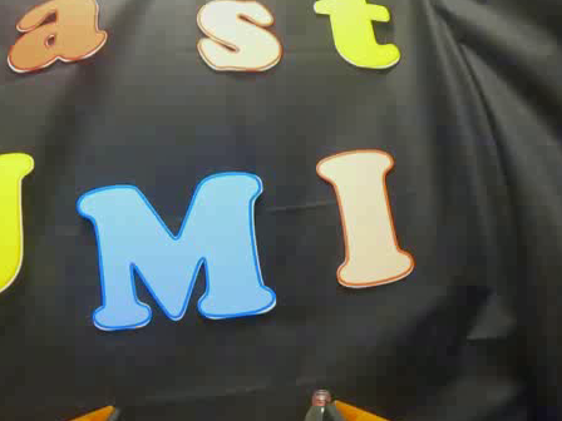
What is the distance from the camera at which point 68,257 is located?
673 mm

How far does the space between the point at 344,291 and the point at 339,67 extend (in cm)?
56.8

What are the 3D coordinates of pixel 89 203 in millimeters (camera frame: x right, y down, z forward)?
(-356, -20, 695)

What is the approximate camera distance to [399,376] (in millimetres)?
793

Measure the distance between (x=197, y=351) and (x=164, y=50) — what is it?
0.708 meters

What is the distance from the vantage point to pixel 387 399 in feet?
2.565

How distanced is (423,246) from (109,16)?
35.76 inches

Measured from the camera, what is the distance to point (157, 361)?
2.256 ft

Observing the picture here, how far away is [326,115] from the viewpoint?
0.847 metres

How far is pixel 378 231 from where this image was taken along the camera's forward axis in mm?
822

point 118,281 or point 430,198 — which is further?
point 430,198

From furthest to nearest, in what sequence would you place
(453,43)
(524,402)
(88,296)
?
1. (453,43)
2. (524,402)
3. (88,296)

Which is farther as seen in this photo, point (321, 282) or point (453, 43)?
point (453, 43)

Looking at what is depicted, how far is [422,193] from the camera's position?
86.9 cm

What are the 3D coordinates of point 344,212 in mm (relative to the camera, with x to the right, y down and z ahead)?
(129, 3, 812)

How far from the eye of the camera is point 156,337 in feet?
2.275

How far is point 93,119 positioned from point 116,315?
17.28 inches

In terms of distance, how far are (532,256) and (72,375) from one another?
1.025m

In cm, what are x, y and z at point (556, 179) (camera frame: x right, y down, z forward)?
(63.3, -9.4, 76.2)

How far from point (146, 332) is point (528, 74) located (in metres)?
1.098

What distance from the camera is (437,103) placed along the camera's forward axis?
0.937 m

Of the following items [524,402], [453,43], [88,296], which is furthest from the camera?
[453,43]

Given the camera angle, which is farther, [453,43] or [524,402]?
[453,43]
